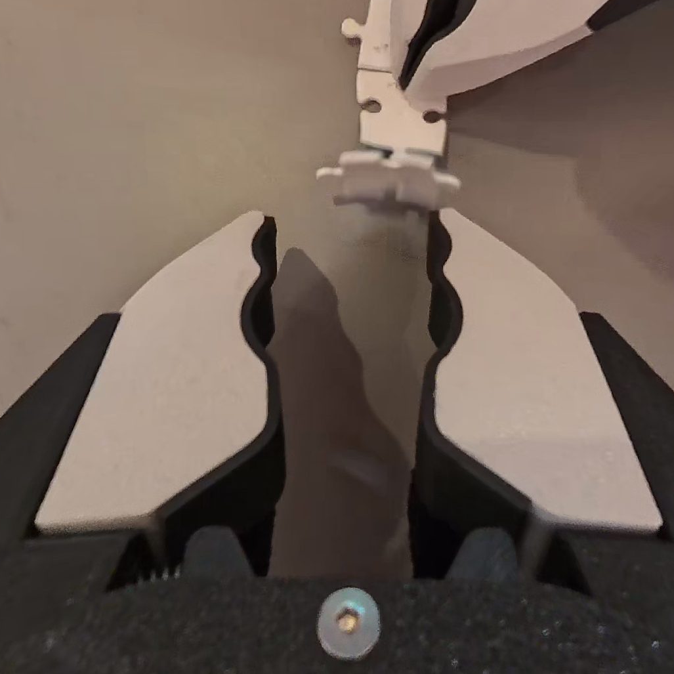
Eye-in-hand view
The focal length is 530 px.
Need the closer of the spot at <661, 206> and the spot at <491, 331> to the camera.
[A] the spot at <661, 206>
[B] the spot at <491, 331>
[B] the spot at <491, 331>
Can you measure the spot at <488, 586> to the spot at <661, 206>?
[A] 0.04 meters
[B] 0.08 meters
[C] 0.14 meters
[C] 0.14 meters
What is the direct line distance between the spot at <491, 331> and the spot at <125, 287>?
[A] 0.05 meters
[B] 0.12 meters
[B] 0.12 meters
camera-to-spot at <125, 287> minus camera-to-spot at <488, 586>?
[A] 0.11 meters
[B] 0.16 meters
[A] 0.11 meters
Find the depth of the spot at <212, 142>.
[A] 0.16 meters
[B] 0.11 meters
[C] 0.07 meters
[A] 0.16 meters
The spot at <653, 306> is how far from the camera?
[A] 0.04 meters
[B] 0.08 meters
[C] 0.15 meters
[C] 0.15 meters
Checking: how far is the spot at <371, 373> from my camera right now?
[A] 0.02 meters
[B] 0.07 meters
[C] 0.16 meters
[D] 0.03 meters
[C] 0.16 meters
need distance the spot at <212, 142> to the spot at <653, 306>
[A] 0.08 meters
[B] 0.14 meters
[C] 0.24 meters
[B] 0.14 meters
